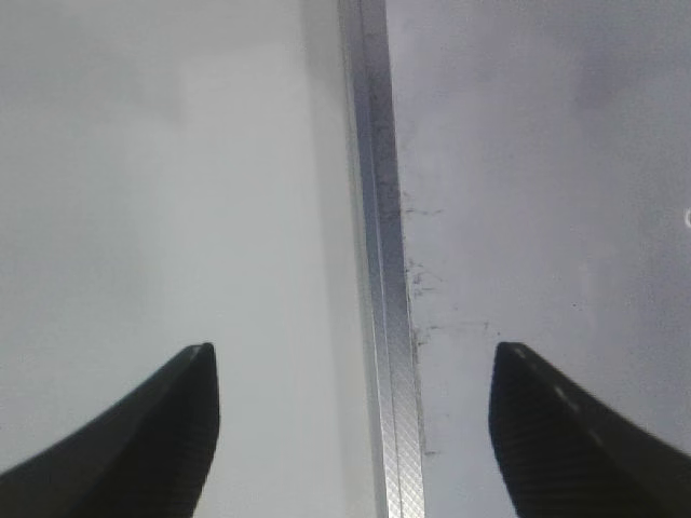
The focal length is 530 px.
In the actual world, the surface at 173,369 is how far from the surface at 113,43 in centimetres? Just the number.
16.0
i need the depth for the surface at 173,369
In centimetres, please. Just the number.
10.2
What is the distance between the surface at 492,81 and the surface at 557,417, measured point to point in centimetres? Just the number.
17.4
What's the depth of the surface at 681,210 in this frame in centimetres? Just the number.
24.3
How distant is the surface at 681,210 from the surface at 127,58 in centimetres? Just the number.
24.8
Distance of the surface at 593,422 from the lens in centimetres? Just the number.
8.4
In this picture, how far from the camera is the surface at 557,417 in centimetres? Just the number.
8.7
